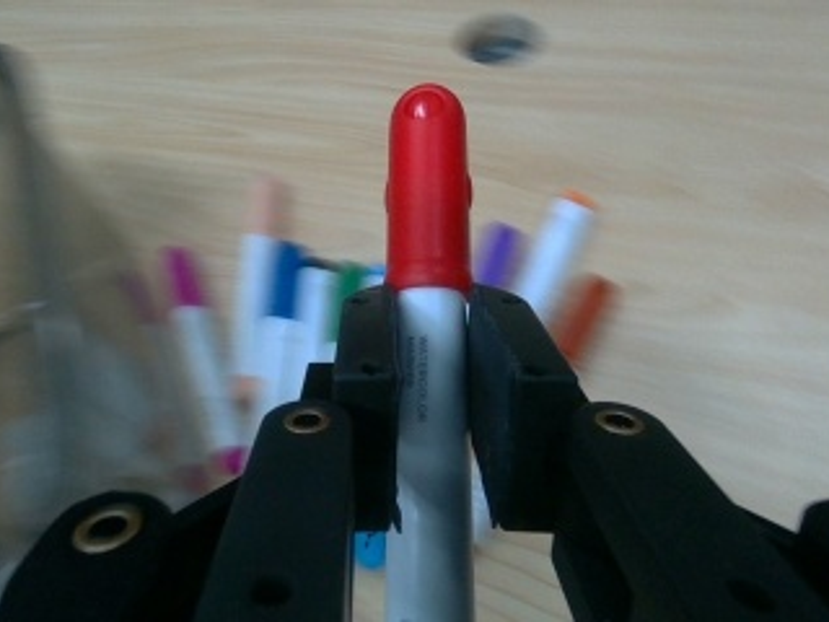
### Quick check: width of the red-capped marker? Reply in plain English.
The span of the red-capped marker from edge to edge is 18 millimetres.

